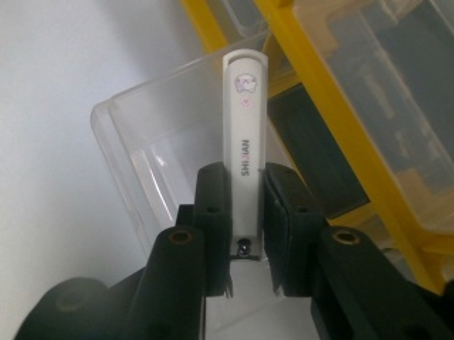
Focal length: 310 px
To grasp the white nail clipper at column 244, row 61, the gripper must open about 1.1 centimetres.
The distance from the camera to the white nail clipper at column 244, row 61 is 8.5 centimetres.
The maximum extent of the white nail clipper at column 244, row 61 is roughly 5.9 centimetres.
